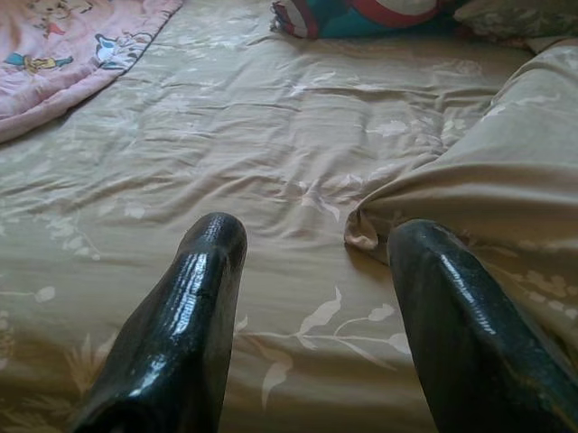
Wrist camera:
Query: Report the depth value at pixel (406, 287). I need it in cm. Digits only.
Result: 9.3
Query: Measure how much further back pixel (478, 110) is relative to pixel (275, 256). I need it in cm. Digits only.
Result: 27.3
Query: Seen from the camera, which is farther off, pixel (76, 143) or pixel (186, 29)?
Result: pixel (186, 29)
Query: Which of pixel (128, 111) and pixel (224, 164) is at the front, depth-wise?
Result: pixel (224, 164)
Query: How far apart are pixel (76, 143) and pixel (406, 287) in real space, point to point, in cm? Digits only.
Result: 65.9
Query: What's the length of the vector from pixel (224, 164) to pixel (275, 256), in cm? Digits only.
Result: 20.3
